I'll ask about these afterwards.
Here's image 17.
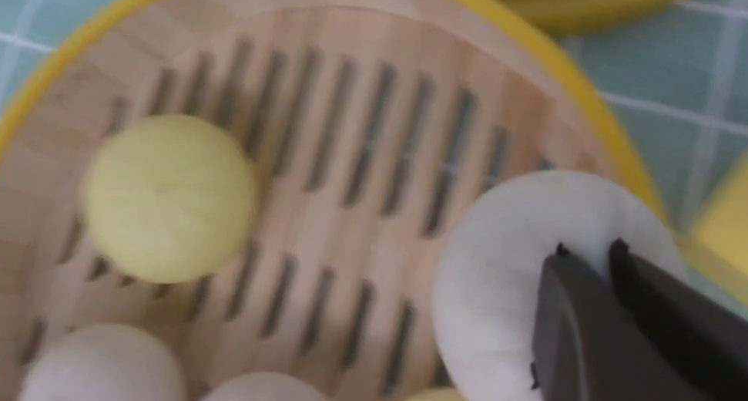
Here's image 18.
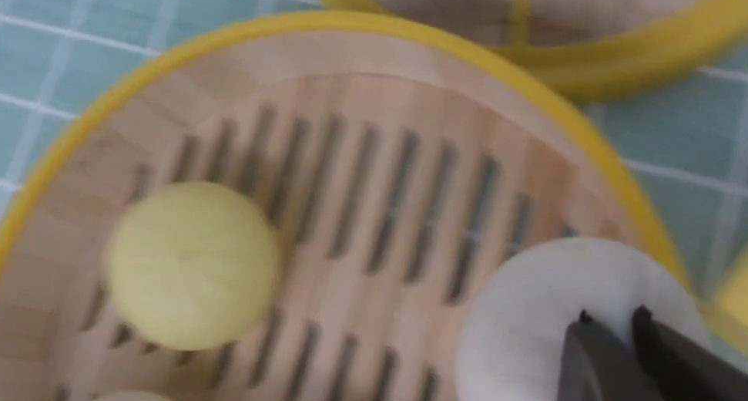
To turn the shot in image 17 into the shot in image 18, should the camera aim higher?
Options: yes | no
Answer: yes
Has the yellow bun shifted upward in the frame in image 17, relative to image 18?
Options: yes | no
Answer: yes
